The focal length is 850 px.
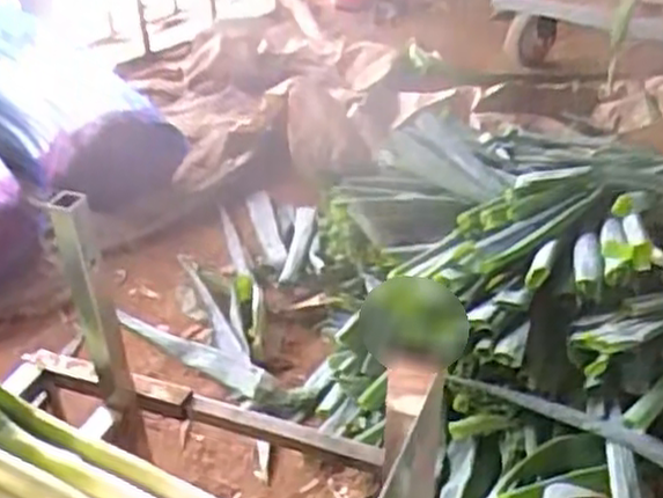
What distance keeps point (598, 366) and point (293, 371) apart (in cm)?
41.5

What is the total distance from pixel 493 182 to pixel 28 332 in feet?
2.411

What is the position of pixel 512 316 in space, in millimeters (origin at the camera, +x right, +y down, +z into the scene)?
(203, 76, 957)

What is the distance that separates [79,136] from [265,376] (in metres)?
0.676

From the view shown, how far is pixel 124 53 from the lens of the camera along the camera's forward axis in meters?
2.450

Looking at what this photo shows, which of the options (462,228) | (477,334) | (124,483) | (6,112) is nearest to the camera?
(124,483)

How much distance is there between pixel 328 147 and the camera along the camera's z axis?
1.373 meters

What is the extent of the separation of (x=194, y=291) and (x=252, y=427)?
511mm

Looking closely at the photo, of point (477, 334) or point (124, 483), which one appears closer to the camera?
point (124, 483)

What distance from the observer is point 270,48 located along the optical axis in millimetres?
2236

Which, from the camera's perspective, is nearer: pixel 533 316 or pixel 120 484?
pixel 120 484

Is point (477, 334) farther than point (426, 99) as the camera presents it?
No

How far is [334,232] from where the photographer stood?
128.2 cm

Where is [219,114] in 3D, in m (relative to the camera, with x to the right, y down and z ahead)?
(-0.228, -0.274, 1.728)

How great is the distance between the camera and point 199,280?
1.312m

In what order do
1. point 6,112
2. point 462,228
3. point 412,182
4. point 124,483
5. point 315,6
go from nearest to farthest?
point 124,483 < point 462,228 < point 412,182 < point 6,112 < point 315,6

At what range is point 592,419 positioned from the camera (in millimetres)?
869

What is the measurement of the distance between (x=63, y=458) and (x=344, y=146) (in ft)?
2.457

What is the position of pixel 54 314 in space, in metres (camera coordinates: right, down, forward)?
(-0.414, 0.098, 1.252)

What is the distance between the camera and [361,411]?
1.053 m

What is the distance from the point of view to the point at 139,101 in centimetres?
170.1

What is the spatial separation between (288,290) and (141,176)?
1.416 feet

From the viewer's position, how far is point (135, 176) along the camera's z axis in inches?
61.01
